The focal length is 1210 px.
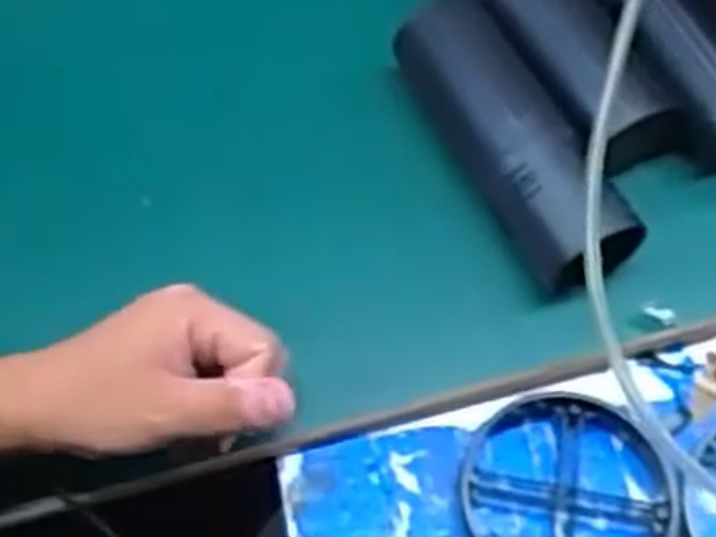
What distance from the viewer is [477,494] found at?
593 millimetres

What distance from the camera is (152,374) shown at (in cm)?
51.7

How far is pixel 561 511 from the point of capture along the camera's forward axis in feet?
1.936

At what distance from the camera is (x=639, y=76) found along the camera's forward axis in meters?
0.601

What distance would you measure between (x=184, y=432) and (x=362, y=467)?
118mm

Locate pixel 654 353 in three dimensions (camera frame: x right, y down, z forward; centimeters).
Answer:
(15.0, 4.3, 62.8)

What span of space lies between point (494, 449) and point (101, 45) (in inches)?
13.32

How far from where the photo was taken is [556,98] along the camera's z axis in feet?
1.997

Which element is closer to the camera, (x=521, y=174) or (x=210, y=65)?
(x=521, y=174)

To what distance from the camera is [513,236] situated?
624 mm

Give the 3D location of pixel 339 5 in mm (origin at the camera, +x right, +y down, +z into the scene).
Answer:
(-11, -158, 723)

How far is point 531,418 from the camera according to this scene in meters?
0.605

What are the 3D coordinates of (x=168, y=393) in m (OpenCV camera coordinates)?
(-0.081, 0.053, 0.513)

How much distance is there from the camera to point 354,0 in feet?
2.365

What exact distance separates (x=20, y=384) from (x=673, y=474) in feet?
1.012

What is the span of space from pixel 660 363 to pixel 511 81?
163 mm

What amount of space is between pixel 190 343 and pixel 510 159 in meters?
0.188

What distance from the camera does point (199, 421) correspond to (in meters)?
0.508

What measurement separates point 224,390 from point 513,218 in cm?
19.0
